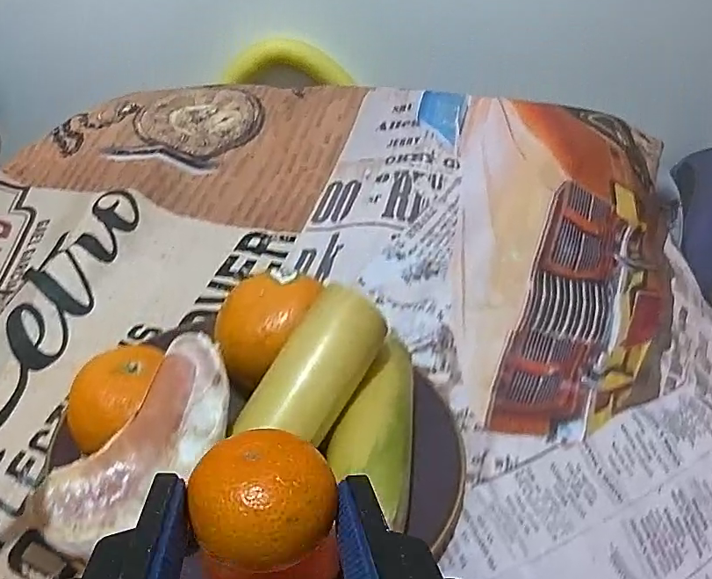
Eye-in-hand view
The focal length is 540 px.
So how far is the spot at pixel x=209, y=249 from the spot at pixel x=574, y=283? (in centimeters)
26.2 cm
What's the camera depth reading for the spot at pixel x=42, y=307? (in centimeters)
32.7 cm
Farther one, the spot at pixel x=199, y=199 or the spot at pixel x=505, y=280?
the spot at pixel x=199, y=199
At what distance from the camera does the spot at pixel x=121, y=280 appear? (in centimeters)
36.6 cm
